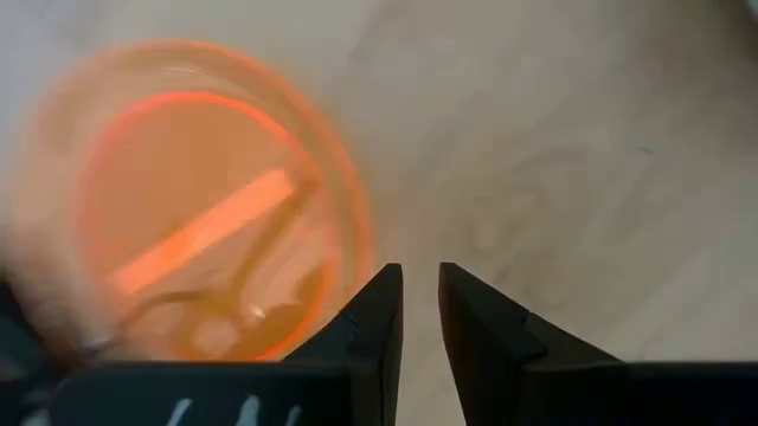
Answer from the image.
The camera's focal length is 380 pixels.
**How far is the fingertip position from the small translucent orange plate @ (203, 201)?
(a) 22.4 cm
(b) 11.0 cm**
b

